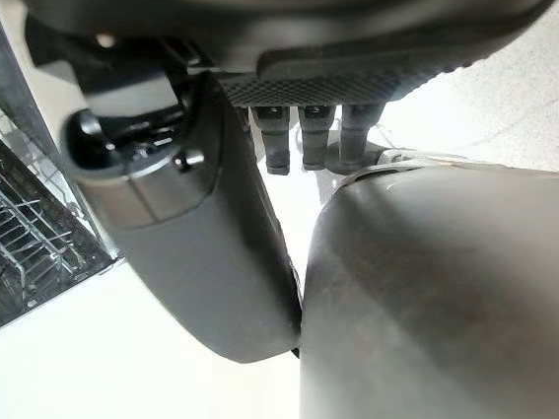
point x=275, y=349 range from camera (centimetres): 8.4
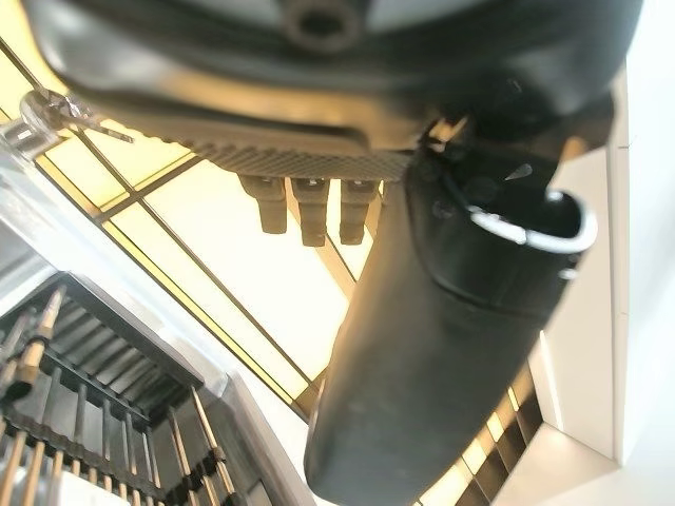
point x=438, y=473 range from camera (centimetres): 7.3
